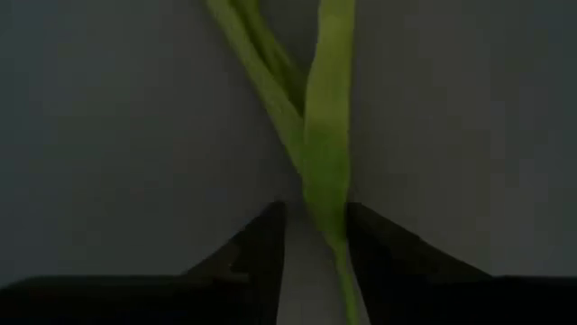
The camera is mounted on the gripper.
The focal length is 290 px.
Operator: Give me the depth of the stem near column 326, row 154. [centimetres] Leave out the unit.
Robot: 10.5
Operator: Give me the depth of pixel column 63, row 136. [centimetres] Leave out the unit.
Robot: 9.6
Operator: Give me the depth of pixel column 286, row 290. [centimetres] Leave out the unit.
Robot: 11.2
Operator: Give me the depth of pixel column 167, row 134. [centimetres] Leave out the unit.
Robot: 9.9
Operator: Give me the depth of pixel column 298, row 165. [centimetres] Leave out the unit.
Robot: 10.5
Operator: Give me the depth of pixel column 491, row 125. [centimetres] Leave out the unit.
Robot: 10.8
